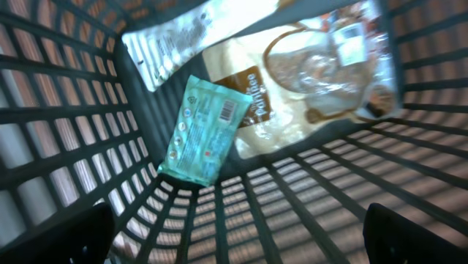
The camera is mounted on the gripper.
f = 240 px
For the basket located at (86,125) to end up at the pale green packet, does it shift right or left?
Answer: right
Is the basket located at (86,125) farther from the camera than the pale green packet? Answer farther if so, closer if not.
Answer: closer
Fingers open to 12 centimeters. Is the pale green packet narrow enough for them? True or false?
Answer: true
